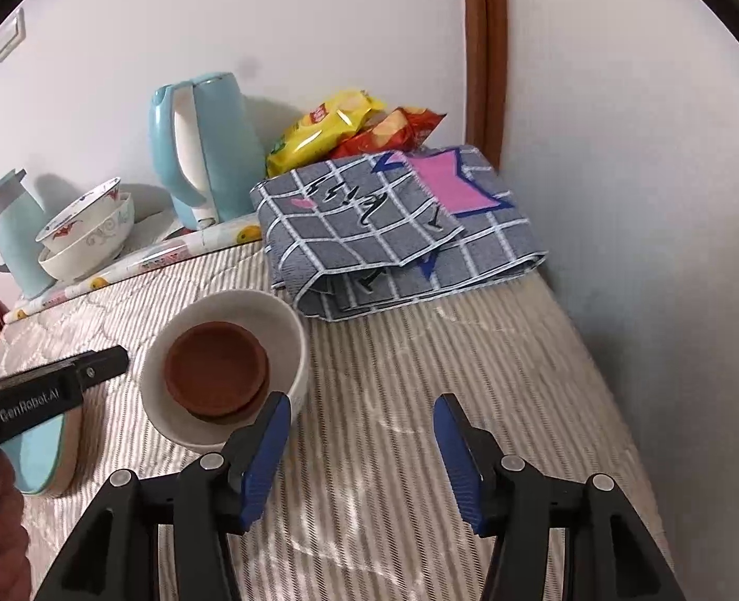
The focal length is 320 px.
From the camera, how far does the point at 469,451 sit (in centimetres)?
7.8

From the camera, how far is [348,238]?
0.944 feet

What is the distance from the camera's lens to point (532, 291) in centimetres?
28.8

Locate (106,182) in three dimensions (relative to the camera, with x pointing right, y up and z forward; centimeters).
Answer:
(-46.2, 21.7, 40.2)

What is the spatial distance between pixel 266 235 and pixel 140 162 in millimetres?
371

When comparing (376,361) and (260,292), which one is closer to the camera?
(260,292)

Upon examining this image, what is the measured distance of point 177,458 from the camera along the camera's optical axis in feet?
0.631

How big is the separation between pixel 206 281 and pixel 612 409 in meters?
0.419

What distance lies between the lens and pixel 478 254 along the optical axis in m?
0.293

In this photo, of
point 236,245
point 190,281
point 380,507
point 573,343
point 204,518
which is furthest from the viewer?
point 236,245

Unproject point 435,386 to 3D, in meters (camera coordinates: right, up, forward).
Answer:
(0.049, -0.063, 0.229)

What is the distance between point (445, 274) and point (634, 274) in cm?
23.0

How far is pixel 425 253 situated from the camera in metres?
0.288

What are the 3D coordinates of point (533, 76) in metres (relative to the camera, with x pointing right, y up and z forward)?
(0.236, 0.326, 0.338)

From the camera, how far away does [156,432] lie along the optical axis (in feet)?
0.682

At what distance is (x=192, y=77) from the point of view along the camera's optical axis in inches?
13.93

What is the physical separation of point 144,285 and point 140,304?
36 millimetres

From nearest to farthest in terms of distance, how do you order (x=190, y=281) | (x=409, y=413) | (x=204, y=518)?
(x=204, y=518) → (x=409, y=413) → (x=190, y=281)

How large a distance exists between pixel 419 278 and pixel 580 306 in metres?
0.268

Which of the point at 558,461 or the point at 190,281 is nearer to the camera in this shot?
the point at 558,461

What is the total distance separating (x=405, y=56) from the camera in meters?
0.411

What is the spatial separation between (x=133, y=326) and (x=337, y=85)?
0.449 m

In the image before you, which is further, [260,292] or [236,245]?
[236,245]
